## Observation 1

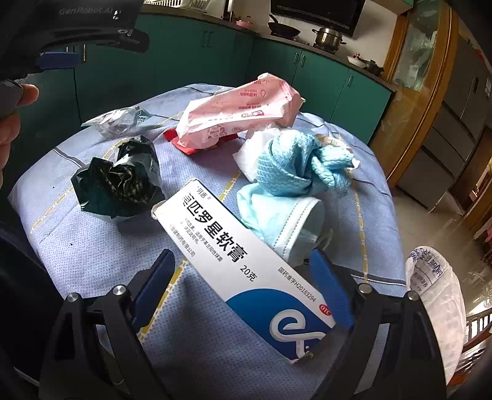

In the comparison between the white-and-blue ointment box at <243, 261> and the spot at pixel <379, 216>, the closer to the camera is the white-and-blue ointment box at <243, 261>.
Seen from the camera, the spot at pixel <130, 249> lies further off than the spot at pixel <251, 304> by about 3.2 cm.
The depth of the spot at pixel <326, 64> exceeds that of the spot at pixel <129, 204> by 100.1 cm.
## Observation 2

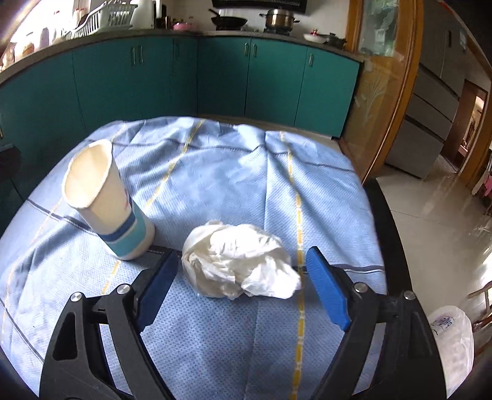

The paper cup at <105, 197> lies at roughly 8.2 cm from the camera.
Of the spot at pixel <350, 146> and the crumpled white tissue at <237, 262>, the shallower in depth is the crumpled white tissue at <237, 262>.
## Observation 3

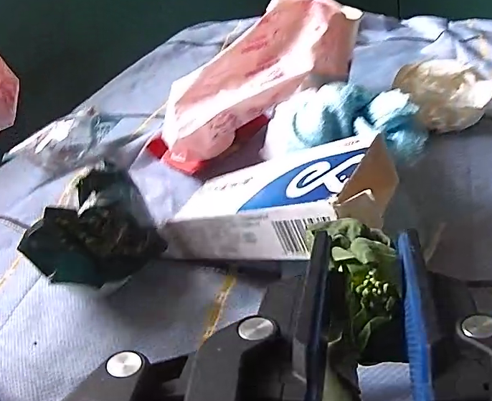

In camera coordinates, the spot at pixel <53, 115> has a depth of 75.8 cm.
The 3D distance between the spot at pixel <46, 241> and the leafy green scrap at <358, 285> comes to 16.1 cm.
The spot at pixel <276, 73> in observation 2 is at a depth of 116.2 cm.
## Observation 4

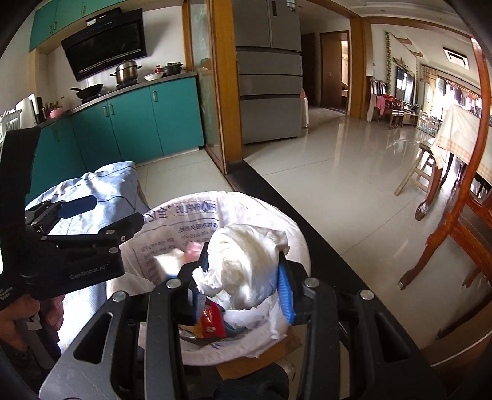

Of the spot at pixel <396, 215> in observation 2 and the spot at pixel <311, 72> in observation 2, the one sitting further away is the spot at pixel <311, 72> in observation 2.
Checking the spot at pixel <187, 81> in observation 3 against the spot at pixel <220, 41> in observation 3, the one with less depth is the spot at pixel <187, 81> in observation 3.
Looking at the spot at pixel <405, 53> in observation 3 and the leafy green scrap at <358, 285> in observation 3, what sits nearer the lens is the leafy green scrap at <358, 285> in observation 3.
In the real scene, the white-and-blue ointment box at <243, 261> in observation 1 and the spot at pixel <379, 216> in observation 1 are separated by 21.1 cm, point to point.
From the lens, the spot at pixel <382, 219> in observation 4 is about 90.0 cm away.
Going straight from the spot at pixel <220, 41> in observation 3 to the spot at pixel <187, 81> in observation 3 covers 26.4 cm.
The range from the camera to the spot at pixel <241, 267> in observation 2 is 10.4 cm.
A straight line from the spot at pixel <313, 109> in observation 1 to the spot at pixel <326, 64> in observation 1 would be 43.2 cm long.
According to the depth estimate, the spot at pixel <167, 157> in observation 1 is 20.1 cm from the camera.
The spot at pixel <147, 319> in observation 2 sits 6.3 cm from the camera.
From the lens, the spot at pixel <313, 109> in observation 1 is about 141.9 cm away.
